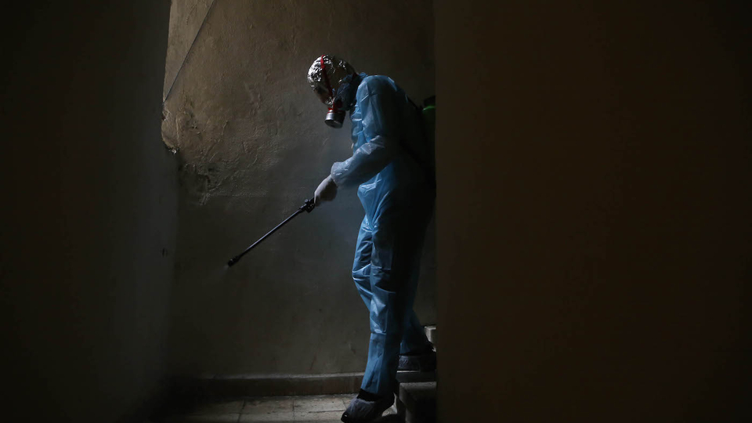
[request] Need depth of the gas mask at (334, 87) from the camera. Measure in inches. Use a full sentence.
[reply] The gas mask at (334, 87) has a depth from the camera of 114.6 inches.
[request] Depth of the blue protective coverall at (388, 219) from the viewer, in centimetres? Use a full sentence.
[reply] The distance between the lens and the blue protective coverall at (388, 219) is 257.1 centimetres.
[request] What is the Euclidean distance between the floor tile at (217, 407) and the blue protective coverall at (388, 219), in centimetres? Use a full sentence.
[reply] The floor tile at (217, 407) and the blue protective coverall at (388, 219) are 118.6 centimetres apart.
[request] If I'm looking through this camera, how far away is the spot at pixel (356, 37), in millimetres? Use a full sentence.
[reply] The z-distance from the camera to the spot at pixel (356, 37) is 3325 millimetres.
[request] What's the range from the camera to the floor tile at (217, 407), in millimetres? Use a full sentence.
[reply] The range from the camera to the floor tile at (217, 407) is 2858 millimetres.
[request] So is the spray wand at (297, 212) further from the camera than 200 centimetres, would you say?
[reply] yes
